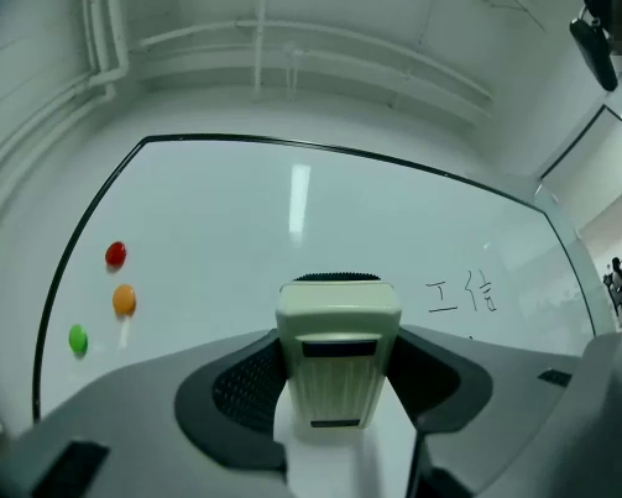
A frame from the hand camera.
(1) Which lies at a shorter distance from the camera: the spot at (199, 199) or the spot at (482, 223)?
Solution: the spot at (199, 199)
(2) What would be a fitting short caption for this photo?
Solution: Gripper facing a whiteboard
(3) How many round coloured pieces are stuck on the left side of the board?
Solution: There are three round coloured pieces.
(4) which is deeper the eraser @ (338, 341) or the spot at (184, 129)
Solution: the spot at (184, 129)
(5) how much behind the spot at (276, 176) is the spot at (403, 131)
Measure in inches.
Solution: roughly 42.0 in
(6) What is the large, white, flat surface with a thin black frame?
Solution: A whiteboard
